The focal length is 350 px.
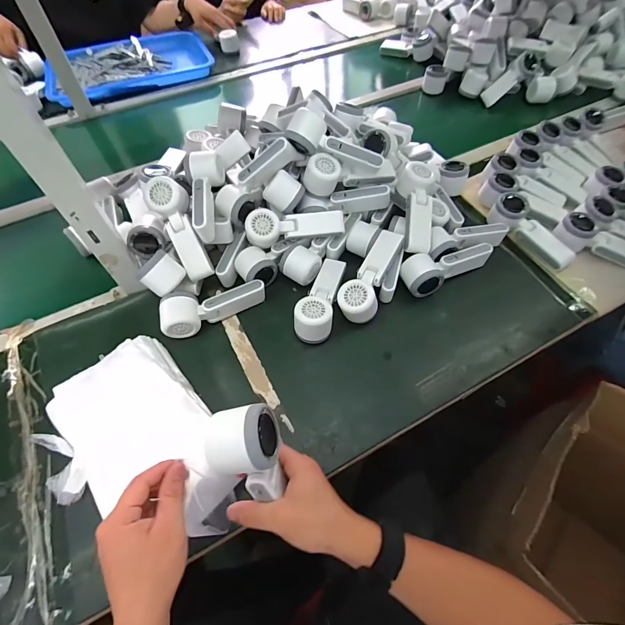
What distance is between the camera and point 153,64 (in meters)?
1.11

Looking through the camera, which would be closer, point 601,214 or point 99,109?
point 601,214

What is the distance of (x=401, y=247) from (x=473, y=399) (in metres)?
0.95

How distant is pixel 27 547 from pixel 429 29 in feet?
4.80

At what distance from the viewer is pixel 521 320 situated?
577 millimetres

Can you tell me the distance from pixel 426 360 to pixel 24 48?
4.825 feet

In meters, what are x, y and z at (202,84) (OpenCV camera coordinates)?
(-0.330, -0.686, 1.053)

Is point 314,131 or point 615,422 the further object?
point 615,422

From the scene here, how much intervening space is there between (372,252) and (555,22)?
35.66 inches

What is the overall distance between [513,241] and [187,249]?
58.9 cm

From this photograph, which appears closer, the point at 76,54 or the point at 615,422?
the point at 615,422

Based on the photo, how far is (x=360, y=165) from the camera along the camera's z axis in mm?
602

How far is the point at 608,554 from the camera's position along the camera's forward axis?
101.4cm

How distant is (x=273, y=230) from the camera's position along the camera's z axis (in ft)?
1.89

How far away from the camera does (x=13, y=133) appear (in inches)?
14.44

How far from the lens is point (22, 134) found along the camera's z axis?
0.37 meters

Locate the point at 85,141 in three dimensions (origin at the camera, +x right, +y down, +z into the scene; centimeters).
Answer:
(-64.9, -48.9, 100.1)

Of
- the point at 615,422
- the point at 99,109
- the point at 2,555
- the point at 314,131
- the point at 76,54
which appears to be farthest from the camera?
the point at 76,54

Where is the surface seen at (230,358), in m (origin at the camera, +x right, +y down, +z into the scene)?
(-0.127, 0.071, 0.544)

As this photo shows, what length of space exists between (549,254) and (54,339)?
32.78 inches

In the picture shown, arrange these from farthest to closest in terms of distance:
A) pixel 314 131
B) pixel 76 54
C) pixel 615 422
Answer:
pixel 76 54 → pixel 615 422 → pixel 314 131

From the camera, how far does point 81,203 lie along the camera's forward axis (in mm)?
457

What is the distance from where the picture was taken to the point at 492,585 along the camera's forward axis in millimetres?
326
